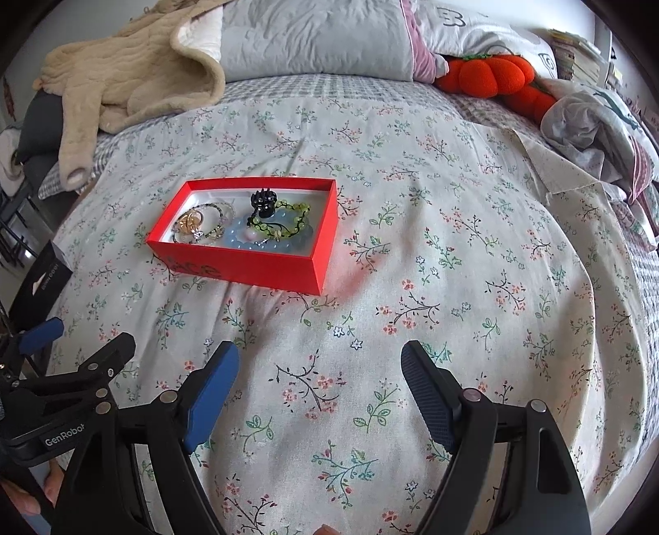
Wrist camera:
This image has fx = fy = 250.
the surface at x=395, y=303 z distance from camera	21.7 cm.
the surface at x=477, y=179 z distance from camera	32.7 cm.
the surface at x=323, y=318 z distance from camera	20.7 cm.
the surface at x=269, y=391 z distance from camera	17.7 cm.
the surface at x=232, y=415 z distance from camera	16.7 cm.
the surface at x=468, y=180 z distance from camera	31.0 cm.
